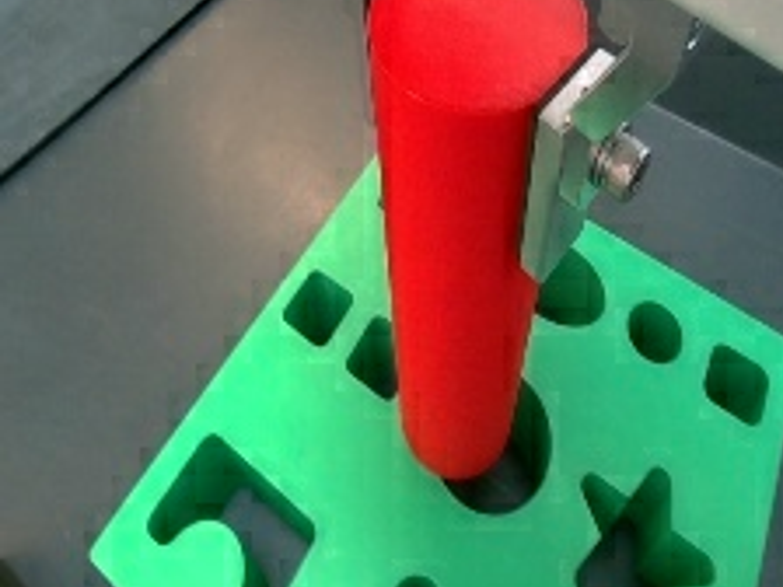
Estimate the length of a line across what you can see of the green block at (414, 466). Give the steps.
Real size ~ 24.6 cm
Edges: (185, 423), (762, 533)
Size in the image = sqrt((762 - 185)**2 + (533 - 423)**2) = 587 px
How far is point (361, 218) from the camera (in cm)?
29.3
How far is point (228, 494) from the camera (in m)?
0.268
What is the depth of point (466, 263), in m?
0.137
